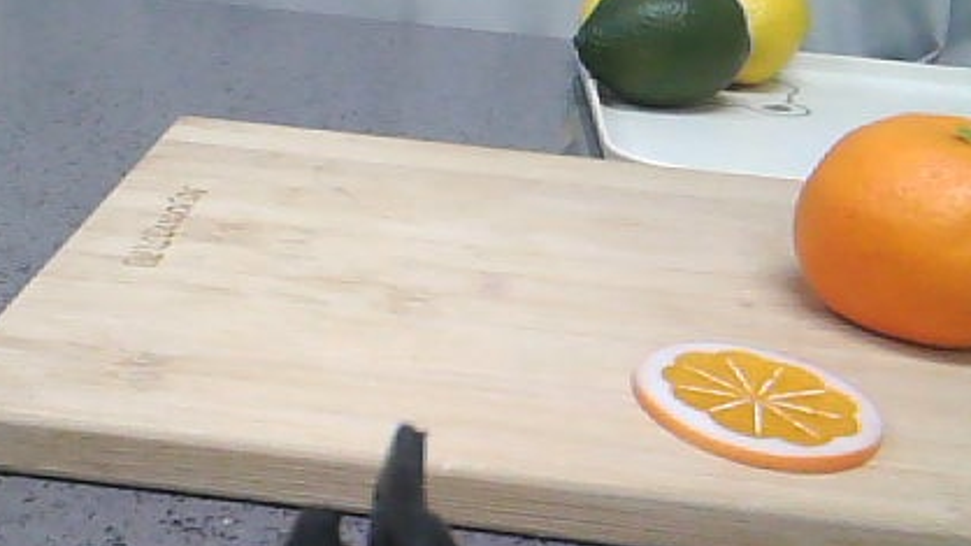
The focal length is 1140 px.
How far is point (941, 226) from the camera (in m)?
0.303
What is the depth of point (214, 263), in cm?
33.8
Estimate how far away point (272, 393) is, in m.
0.274
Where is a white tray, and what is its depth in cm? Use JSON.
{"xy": [779, 128], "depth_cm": 58.5}
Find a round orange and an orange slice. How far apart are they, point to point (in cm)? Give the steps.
Round orange: pixel (939, 228), depth ≈ 30.4 cm
Orange slice: pixel (753, 407), depth ≈ 27.7 cm
Offset across the image ≈ 7.3 cm
Depth offset = 30.4 − 27.7 = 2.7 cm
Total distance = √(offset across the image² + depth offset²) = √(7.3² + 2.7²) = 7.8 cm
